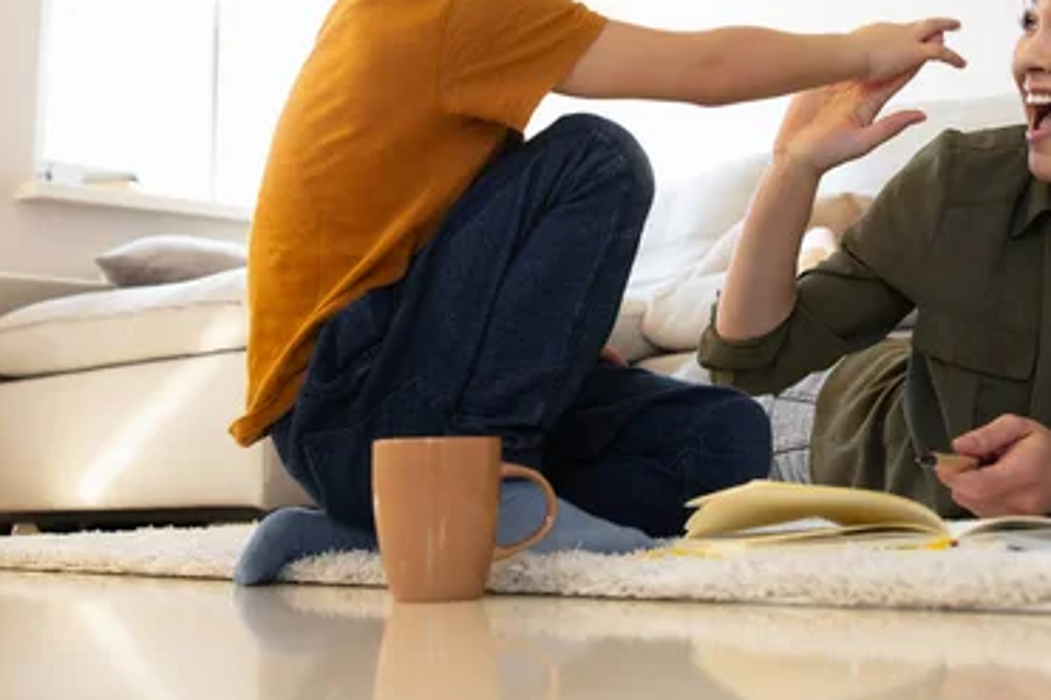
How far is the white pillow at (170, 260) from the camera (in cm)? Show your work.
Edges: (98, 267), (245, 248)
Actual span: about 31.8 cm
Span in pixels = sqrt((245 - 98)^2 + (267 - 248)^2) = 148 px
Focal length: about 1650 px
Depth = focal length * actual span / span in pixels = 1650 * 31.8 / 148 = 354.5 cm
